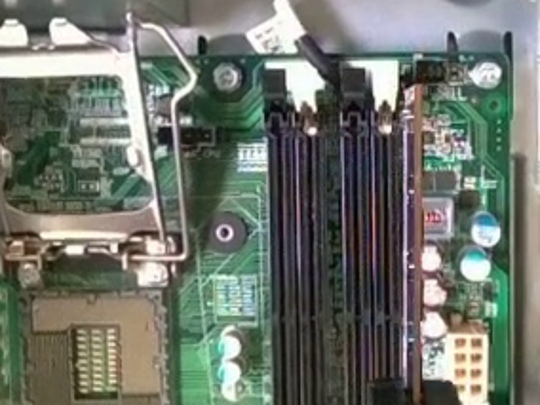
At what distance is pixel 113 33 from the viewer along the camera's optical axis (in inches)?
7.60

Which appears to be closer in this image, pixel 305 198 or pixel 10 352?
pixel 305 198

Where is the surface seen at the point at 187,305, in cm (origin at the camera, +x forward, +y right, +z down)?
(22.0, -2.3, 2.9)

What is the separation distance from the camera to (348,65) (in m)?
0.20

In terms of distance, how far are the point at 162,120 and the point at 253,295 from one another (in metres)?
0.06

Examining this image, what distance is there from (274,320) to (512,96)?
92 millimetres

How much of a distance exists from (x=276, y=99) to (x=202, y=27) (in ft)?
0.14

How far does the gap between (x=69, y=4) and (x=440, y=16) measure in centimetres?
10.2

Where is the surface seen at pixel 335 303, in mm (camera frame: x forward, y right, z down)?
(209, 19, 28)

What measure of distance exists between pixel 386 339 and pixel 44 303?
9.7 centimetres

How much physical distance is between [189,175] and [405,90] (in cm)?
6.5

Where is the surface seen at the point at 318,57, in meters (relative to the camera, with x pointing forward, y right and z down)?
(0.202, 0.013, -0.039)

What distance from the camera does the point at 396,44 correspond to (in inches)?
8.44

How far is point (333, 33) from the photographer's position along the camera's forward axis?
0.22 m

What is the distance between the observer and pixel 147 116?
0.20 meters

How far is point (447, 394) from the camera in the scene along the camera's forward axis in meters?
0.14

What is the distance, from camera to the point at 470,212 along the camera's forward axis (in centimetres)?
20.5

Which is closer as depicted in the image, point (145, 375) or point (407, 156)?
point (407, 156)

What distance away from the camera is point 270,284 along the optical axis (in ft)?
0.70

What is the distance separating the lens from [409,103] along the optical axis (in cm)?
20.0
